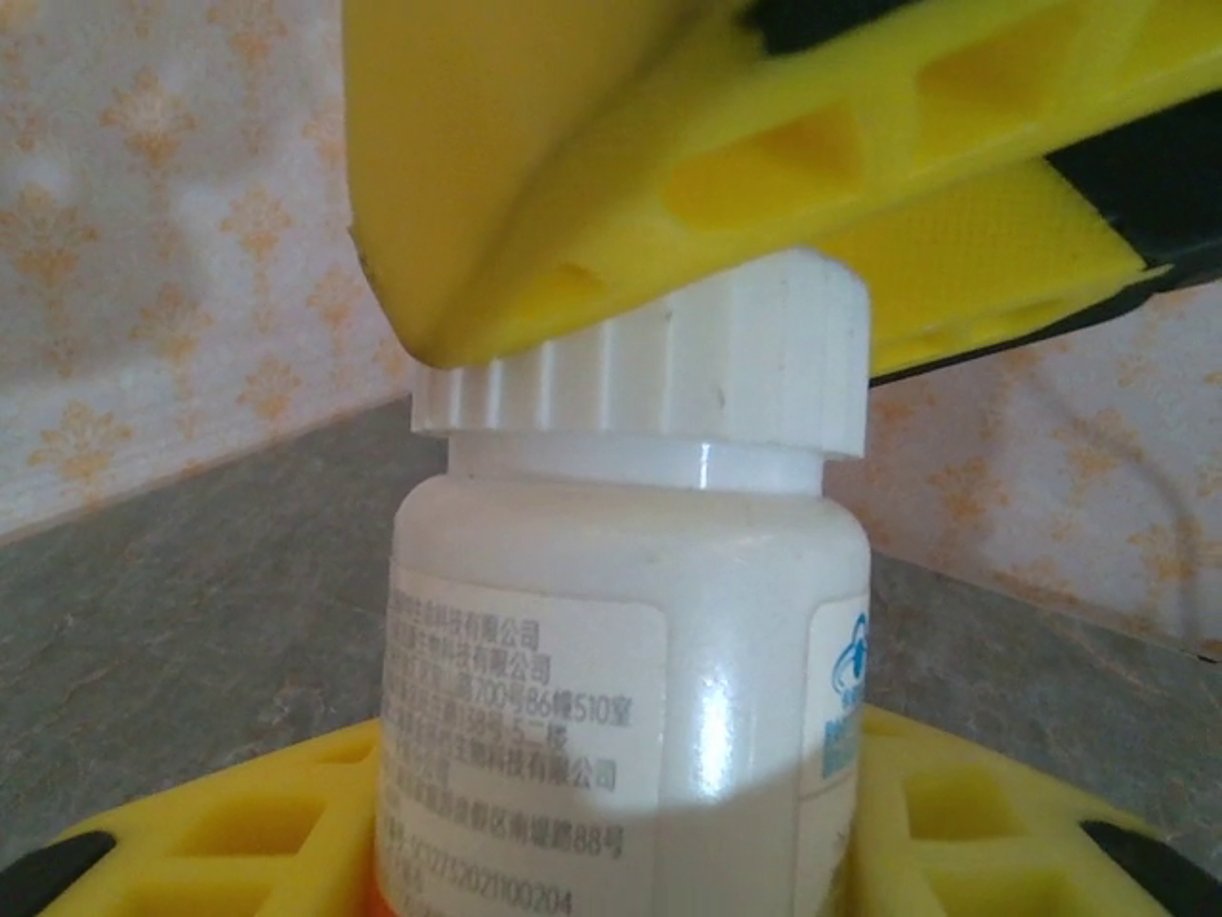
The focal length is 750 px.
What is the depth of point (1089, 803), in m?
0.063
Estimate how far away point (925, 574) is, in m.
0.527
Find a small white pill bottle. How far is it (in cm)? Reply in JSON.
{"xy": [631, 650], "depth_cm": 5.5}
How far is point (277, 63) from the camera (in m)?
0.502
